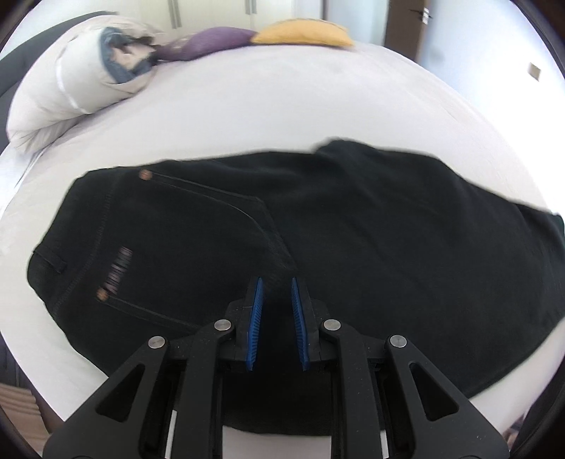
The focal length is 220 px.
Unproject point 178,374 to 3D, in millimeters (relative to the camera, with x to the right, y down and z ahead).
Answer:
(-37, 53, 64)

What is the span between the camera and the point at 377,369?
0.214ft

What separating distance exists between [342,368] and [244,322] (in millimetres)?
44

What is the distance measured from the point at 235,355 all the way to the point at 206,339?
0.039ft

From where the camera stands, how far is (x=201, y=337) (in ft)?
0.234

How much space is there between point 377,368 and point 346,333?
0.065 ft

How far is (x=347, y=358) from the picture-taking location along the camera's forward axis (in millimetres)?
60

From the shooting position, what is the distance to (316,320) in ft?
0.281

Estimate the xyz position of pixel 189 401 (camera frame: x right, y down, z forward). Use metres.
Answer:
(-0.024, 0.046, 0.043)

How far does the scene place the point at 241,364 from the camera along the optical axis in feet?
0.219

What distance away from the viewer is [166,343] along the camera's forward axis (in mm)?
66

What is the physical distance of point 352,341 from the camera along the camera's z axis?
0.225 ft

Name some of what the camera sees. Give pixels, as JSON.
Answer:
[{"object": "black pants", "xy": [371, 230]}, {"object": "rolled duvet", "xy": [67, 81]}]

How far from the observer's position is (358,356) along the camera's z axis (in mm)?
61
